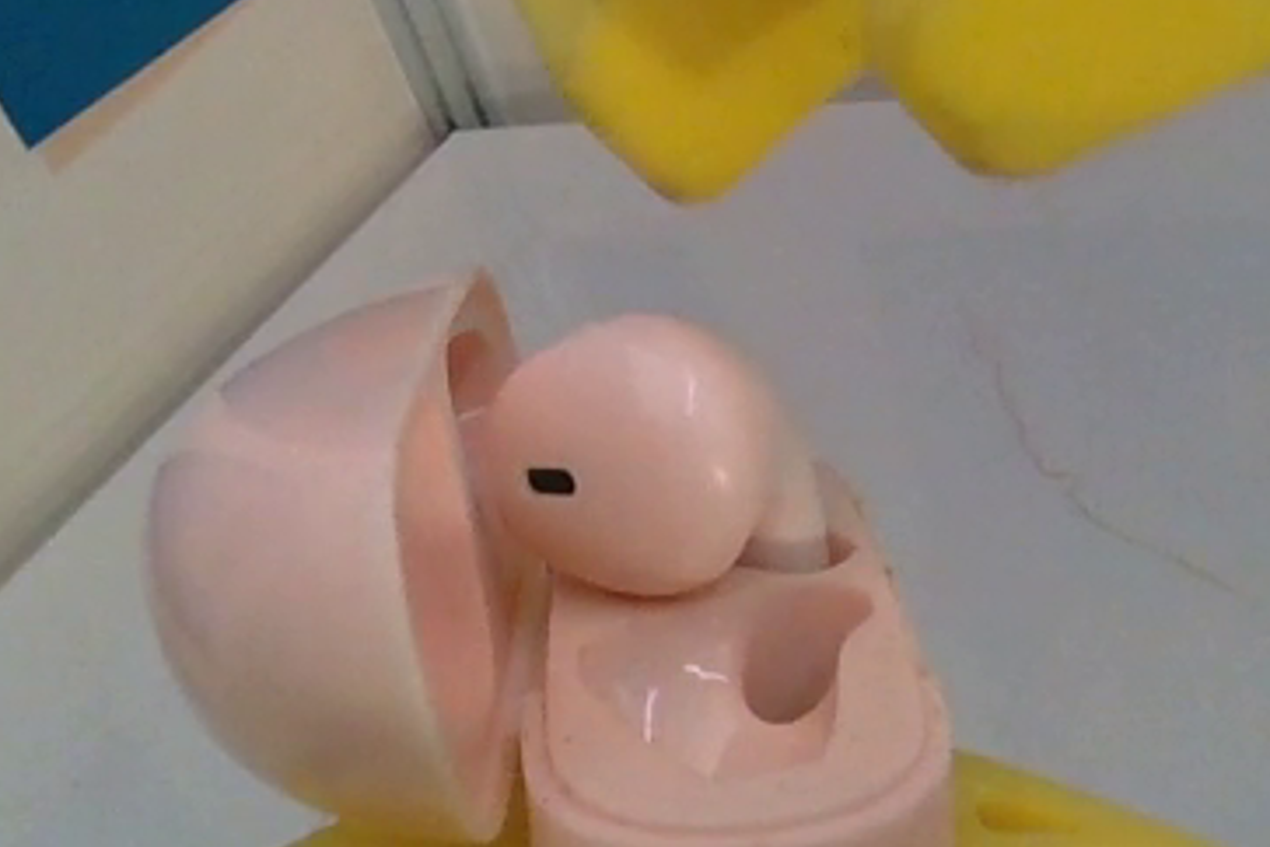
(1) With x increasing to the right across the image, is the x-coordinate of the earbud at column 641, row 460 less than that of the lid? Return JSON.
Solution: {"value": "no"}
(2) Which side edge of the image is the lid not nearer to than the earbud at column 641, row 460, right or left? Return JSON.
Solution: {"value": "right"}
